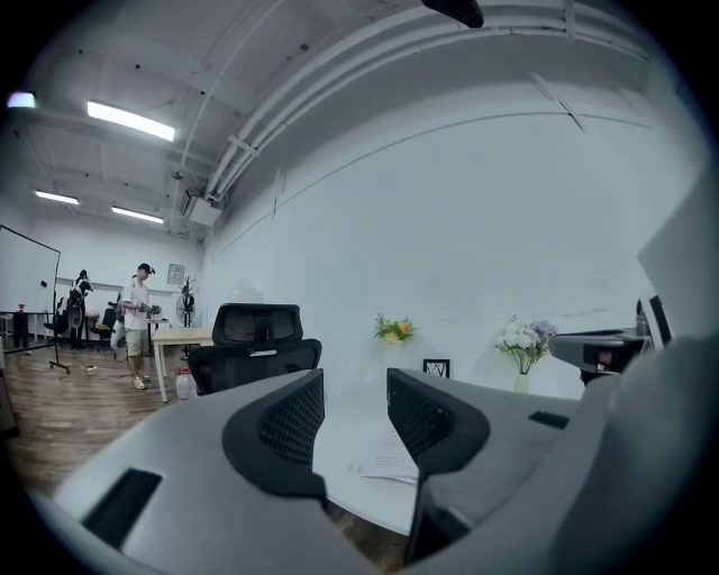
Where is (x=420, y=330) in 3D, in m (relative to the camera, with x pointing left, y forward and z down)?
(-0.281, 0.734, 0.195)

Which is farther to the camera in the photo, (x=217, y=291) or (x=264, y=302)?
(x=217, y=291)

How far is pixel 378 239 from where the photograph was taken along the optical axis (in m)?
0.911

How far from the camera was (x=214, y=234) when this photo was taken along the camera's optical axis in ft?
10.844

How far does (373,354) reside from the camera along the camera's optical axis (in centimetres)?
84.3

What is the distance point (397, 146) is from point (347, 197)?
0.477 m

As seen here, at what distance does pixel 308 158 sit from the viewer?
1441mm

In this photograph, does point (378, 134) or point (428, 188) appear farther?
point (378, 134)

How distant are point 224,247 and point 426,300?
11.175 feet

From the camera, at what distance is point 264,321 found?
0.519 m

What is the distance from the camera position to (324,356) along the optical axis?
102.5cm

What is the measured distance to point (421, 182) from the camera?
0.803 meters

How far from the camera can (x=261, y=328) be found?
0.515m

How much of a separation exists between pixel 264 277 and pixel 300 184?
972 mm

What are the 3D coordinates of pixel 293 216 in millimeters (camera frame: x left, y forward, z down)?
(581, 1400, -644)

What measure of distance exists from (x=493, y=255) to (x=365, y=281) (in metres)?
0.630

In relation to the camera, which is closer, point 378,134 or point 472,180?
point 472,180
